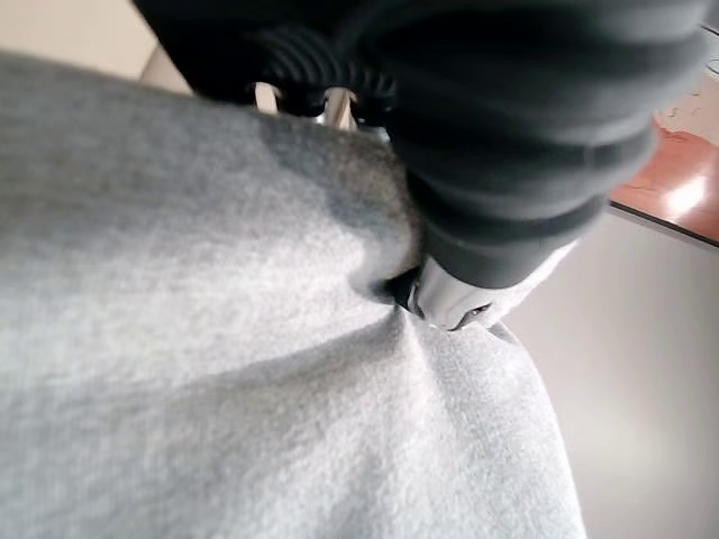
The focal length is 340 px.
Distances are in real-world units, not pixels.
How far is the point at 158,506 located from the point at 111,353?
0.108ft

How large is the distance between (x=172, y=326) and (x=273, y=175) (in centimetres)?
4.1

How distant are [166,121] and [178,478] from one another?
2.99 inches

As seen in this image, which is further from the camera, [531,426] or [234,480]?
[531,426]

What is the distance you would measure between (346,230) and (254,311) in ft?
0.101

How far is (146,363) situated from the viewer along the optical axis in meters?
0.077

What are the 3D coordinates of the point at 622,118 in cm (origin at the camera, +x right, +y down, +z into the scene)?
(3.8, -2.4, 5.0)

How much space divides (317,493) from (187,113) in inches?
3.66

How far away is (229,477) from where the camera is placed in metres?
0.076

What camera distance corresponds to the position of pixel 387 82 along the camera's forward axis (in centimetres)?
6.5

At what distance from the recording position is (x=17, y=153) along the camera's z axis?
2.51 inches

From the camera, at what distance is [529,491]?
0.101 meters

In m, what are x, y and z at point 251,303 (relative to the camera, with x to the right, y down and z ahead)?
(-0.029, 0.006, 0.083)

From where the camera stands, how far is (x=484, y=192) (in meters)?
0.061

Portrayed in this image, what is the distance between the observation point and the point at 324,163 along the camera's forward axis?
8.3 cm

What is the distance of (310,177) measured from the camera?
82 mm

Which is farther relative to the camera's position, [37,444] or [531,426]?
[531,426]

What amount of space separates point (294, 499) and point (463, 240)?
2.81 inches

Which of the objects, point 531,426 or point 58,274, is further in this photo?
point 531,426

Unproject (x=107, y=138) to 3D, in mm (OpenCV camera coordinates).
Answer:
(-53, -29, 69)

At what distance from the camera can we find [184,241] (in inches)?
2.80
